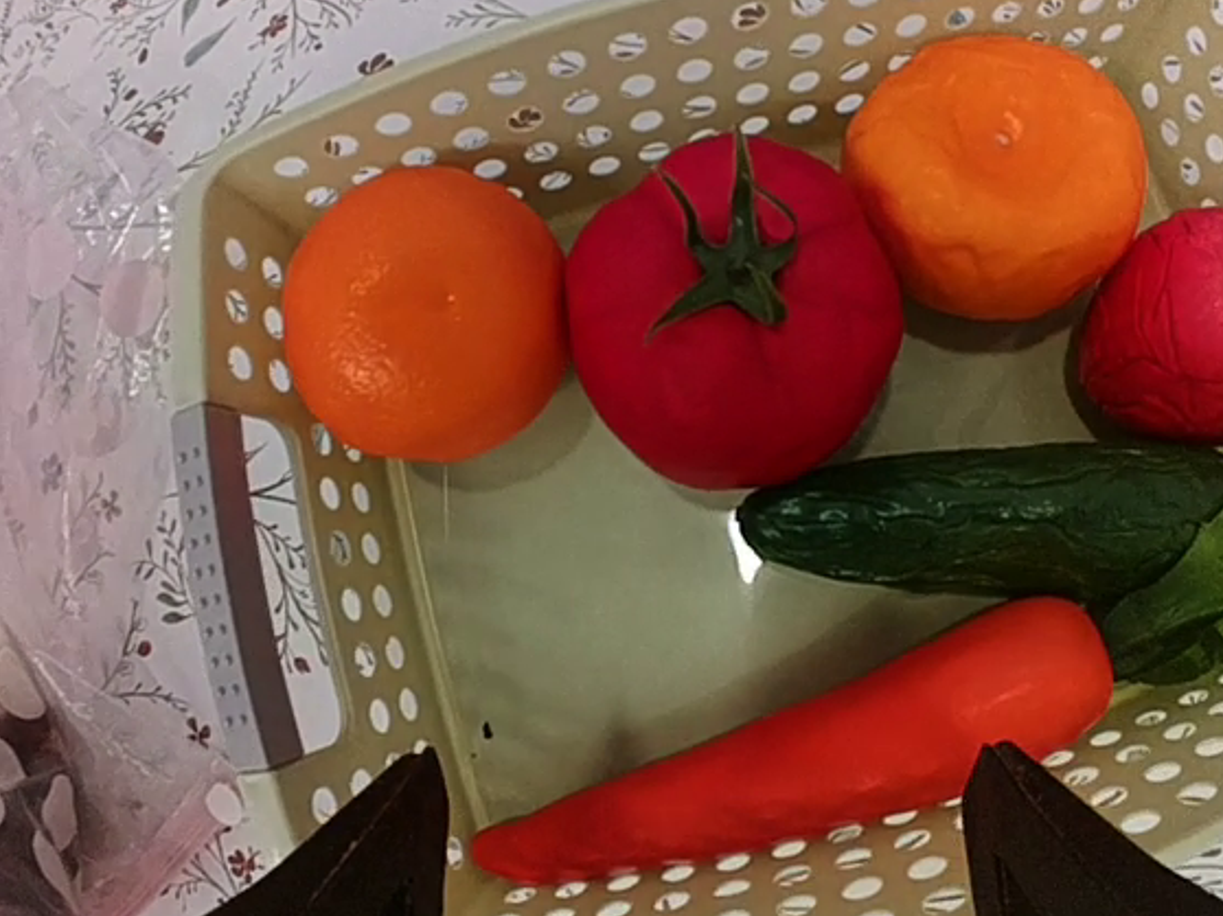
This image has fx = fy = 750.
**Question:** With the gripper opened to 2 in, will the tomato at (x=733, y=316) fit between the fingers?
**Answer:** No.

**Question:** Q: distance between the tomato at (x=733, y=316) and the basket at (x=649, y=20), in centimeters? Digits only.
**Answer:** 7.3

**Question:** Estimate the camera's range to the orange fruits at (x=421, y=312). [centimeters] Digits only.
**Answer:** 15.0

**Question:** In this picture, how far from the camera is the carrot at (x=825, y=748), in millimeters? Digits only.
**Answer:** 162

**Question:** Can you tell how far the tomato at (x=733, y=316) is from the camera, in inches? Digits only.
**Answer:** 5.9

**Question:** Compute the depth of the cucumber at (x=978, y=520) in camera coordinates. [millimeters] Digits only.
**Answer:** 164

